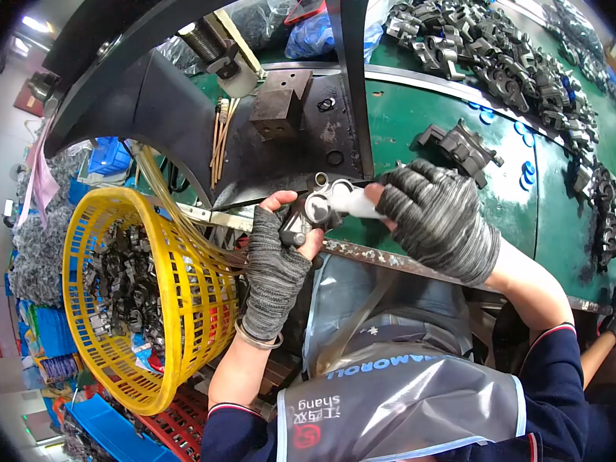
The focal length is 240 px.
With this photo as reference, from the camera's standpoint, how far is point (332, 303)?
1.462 feet

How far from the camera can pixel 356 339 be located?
329 mm

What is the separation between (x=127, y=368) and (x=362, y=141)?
765 mm

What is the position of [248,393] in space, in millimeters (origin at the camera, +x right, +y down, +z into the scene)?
(-78, 207, 245)

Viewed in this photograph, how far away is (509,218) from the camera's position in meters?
0.25

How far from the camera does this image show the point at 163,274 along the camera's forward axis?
28.8 centimetres

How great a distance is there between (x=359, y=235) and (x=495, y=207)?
0.21m

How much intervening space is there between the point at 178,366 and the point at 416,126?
1.676ft

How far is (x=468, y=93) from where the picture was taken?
280 mm

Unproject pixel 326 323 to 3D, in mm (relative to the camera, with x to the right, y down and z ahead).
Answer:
(35, 175, 425)

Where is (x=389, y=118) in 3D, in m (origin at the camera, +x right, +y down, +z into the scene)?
(0.122, -0.171, 0.315)

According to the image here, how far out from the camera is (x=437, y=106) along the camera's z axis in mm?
295

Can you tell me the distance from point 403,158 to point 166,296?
387 millimetres

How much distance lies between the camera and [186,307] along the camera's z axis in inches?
13.56

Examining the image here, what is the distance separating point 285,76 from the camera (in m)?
0.34

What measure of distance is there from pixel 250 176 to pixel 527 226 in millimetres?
432

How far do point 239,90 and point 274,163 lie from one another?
13.7 centimetres

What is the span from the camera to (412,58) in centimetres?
30.9
